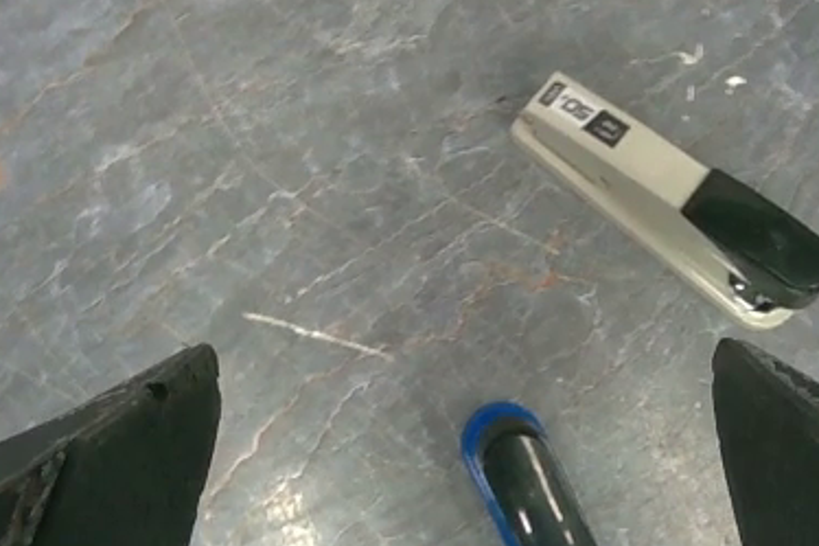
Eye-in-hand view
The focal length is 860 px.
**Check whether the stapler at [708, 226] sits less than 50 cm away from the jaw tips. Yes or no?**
Yes.

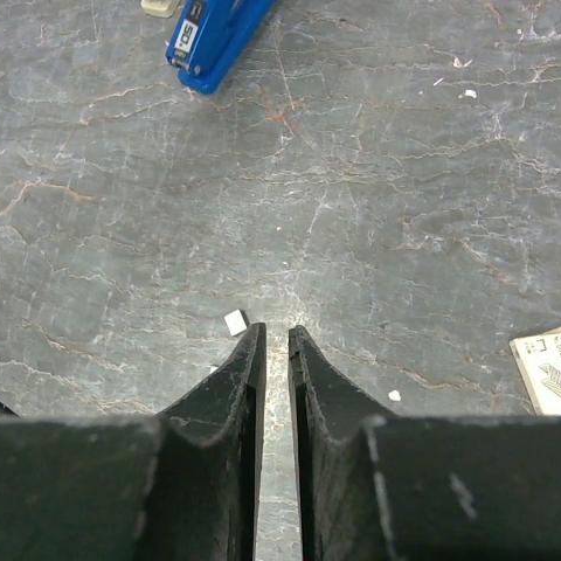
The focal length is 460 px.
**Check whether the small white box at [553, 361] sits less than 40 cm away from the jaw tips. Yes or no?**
Yes.

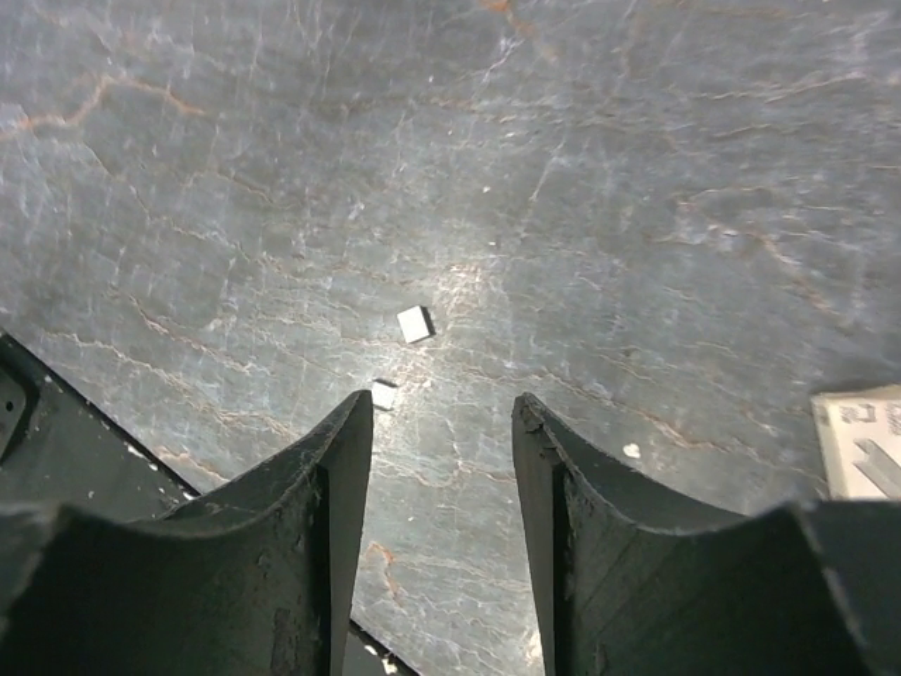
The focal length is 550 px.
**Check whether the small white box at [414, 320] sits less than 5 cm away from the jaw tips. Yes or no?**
No.

